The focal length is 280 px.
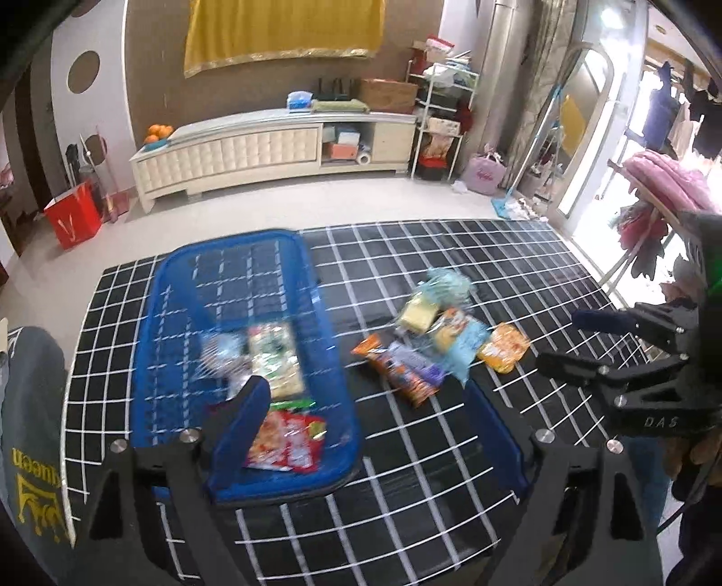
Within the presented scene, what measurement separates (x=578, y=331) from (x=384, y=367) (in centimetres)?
39.3

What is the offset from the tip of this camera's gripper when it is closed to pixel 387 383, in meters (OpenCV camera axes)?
(0.027, 0.062, 0.192)

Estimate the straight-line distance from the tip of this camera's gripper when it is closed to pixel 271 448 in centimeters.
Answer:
19.2

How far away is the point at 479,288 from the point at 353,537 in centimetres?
41.4

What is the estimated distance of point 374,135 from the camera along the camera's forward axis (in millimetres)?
1434

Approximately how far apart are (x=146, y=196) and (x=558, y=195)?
267.8 centimetres

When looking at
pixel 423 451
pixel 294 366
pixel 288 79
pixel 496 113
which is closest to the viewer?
pixel 423 451

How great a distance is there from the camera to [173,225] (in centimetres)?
115.9

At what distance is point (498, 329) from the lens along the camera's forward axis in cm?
38.8

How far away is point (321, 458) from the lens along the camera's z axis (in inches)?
9.97

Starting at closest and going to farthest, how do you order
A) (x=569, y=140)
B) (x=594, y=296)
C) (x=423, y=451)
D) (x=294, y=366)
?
(x=423, y=451) → (x=294, y=366) → (x=594, y=296) → (x=569, y=140)

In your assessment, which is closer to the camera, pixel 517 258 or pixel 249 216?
pixel 517 258

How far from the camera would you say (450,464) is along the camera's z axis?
0.261m

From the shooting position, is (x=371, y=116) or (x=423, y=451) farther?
(x=371, y=116)

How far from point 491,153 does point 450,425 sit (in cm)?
185.5

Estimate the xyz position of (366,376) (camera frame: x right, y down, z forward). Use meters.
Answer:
(0.001, 0.089, 0.325)

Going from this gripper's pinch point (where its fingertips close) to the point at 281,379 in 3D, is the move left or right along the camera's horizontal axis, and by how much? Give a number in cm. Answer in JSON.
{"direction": "left", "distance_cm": 9.4}

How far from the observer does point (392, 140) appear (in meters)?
1.487

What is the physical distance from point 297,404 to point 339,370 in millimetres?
128

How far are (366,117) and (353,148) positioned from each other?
21.7cm

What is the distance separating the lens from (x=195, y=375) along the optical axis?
28.2cm

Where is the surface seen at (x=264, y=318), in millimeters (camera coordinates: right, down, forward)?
(-138, 21, 362)

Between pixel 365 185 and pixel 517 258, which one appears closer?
pixel 517 258

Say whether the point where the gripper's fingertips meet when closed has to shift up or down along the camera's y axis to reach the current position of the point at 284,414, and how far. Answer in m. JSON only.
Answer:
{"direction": "down", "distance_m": 0.085}

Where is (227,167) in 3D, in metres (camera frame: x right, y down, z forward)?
(-0.772, -0.760, 1.278)

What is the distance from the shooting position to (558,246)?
0.598 m

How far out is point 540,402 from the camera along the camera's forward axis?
31.6cm
